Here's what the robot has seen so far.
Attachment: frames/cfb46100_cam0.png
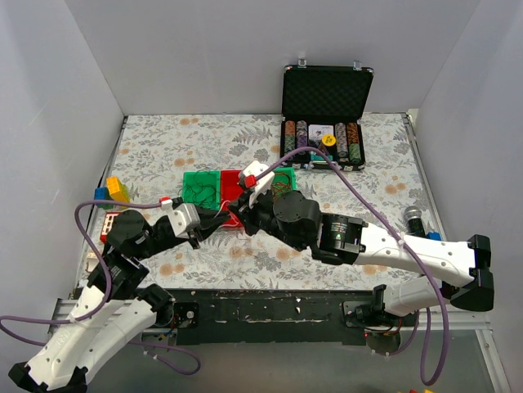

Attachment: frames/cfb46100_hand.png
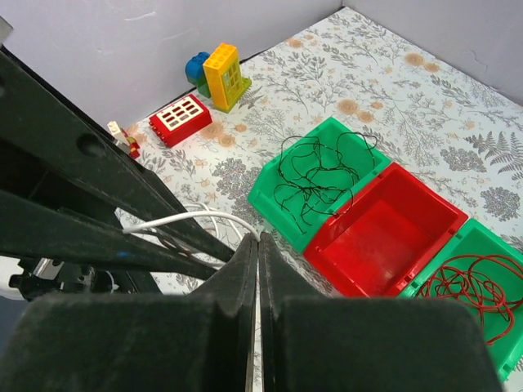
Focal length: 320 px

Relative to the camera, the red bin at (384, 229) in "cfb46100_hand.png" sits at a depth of 19.1 inches.
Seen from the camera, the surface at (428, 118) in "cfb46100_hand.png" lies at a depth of 23.3 inches.
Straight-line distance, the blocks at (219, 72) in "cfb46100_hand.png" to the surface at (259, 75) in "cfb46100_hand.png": 6.3 inches.
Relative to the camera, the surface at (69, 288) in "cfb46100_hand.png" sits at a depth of 13.8 inches.
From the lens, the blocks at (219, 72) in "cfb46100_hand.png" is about 21.5 inches away.
